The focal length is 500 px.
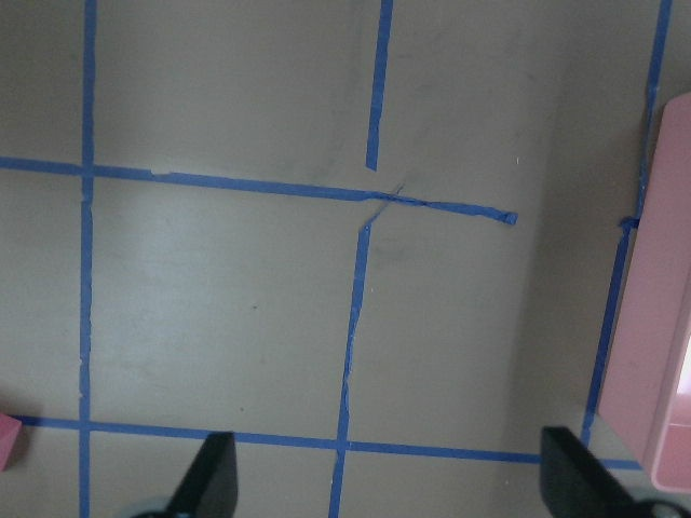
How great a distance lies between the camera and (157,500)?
49.5 cm

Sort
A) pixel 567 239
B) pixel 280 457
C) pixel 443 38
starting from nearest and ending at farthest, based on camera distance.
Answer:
pixel 443 38, pixel 567 239, pixel 280 457

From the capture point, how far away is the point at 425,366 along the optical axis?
47.8 centimetres

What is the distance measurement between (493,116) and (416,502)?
380mm

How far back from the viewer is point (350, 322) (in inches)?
18.43

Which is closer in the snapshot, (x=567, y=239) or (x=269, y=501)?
(x=567, y=239)

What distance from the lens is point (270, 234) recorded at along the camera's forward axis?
0.452 m

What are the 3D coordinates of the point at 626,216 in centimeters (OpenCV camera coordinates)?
(25.6, -4.1, 45.8)

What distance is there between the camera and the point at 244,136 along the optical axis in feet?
1.429

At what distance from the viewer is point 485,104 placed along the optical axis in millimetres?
437

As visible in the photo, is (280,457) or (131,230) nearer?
(131,230)

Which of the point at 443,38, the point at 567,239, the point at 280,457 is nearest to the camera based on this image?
the point at 443,38

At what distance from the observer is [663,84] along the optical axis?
438 mm

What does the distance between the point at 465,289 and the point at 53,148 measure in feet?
1.269

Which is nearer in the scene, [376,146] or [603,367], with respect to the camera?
[376,146]

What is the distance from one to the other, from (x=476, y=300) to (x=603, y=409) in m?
0.164

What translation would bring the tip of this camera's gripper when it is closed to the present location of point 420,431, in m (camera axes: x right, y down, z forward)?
(0.060, 0.109, 0.329)

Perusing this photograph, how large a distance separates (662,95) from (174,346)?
0.495 meters

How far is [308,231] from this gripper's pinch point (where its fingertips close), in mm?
307

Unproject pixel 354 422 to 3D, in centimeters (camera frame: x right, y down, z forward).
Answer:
(0.7, 15.7, 48.6)

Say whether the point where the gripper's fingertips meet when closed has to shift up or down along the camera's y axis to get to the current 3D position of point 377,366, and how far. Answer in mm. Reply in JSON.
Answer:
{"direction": "down", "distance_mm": 43}

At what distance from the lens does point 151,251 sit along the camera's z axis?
45.1cm

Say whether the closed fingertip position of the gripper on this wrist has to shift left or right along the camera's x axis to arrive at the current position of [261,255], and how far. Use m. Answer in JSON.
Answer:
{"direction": "left", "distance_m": 0.089}

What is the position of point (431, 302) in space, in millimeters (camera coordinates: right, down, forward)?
(79, 39, 467)

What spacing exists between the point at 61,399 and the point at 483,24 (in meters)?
0.513

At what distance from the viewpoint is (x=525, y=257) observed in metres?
0.462
